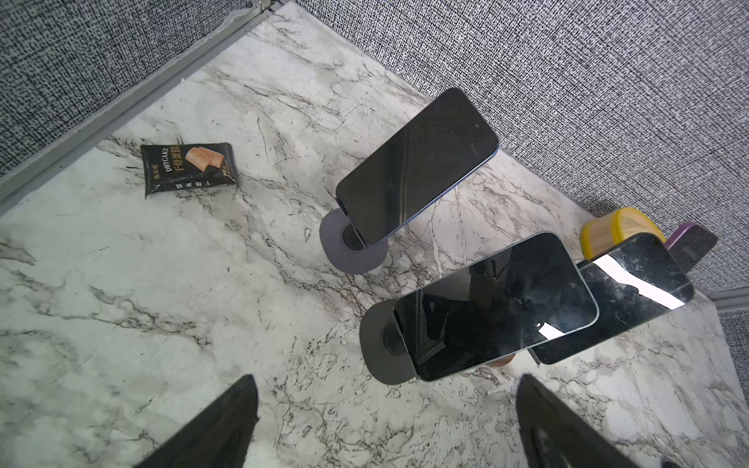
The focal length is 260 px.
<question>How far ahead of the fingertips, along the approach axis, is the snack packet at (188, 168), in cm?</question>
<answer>Approximately 18.9 centimeters</answer>
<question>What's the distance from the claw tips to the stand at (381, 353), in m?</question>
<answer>Approximately 0.191 meters</answer>
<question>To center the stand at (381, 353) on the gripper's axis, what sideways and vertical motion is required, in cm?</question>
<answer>0.1 centimeters left; 13.7 centimeters down</answer>
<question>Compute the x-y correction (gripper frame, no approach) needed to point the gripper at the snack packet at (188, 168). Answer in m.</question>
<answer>0.186 meters left; 0.031 meters up</answer>
